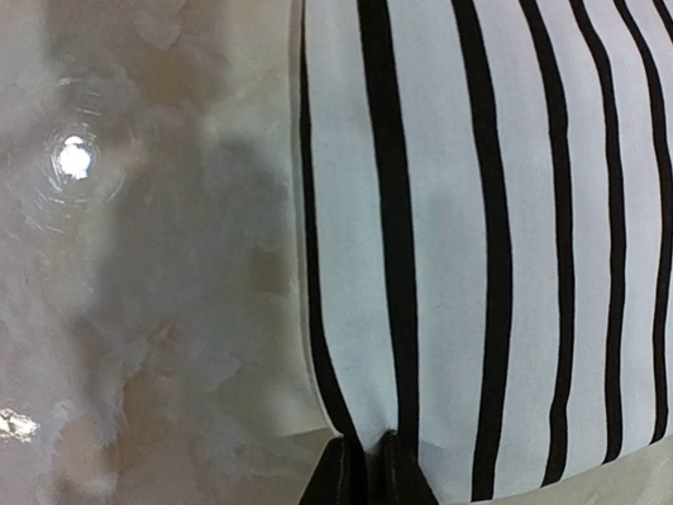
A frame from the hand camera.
The depth at the point at 561,256 is 4 inches.
The estimated depth of the point at 485,52 from the camera is 3 inches.
The image puts the point at 123,452 at a depth of 4 inches.
In this image, the depth of the point at 433,298 is roughly 4 inches.
The depth of the point at 409,1 is 3 inches.
distance from the point at 433,298 to the point at 123,452 is roughly 3 inches
The depth of the point at 564,220 is 4 inches.
